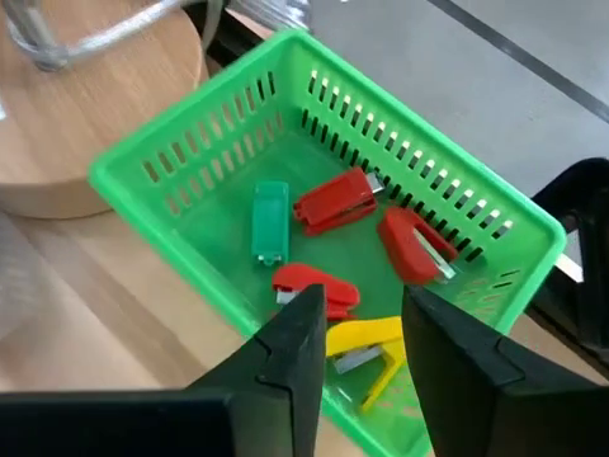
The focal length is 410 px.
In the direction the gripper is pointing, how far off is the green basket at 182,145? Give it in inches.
3.1 inches

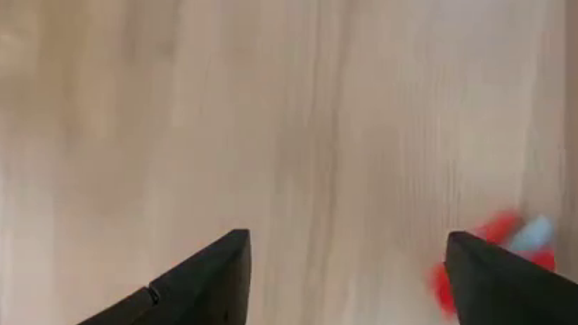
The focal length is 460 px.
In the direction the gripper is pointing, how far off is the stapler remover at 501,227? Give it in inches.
2.0 inches

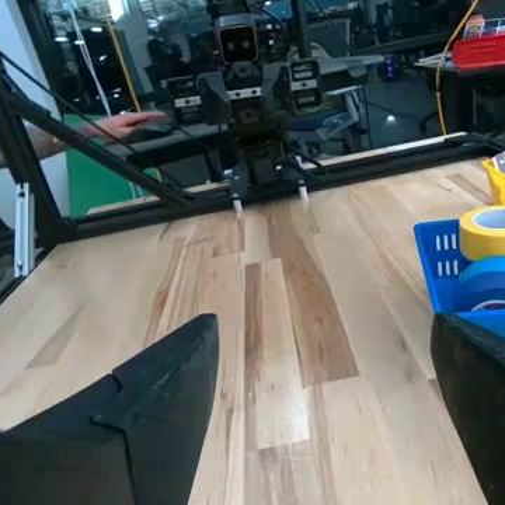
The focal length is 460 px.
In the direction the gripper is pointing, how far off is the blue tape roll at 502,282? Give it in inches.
7.3 inches

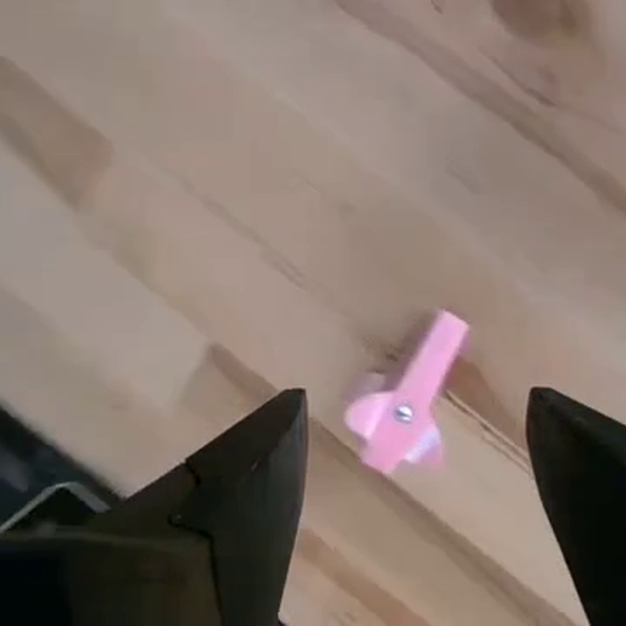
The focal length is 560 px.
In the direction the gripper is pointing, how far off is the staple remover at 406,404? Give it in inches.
2.1 inches

